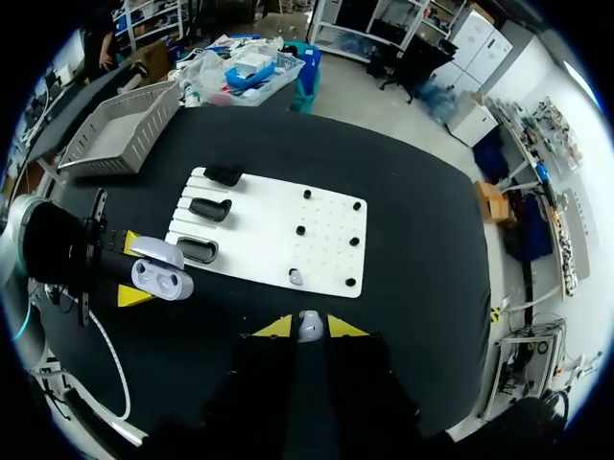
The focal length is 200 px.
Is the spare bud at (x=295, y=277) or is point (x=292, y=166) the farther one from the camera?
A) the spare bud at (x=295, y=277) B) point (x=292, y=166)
B
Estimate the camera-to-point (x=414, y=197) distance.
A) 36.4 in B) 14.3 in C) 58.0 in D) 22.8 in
B
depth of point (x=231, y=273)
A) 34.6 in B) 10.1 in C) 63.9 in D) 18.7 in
B
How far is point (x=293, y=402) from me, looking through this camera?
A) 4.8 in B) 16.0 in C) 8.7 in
C
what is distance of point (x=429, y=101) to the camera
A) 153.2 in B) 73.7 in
B
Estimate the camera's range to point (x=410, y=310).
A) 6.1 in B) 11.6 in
B
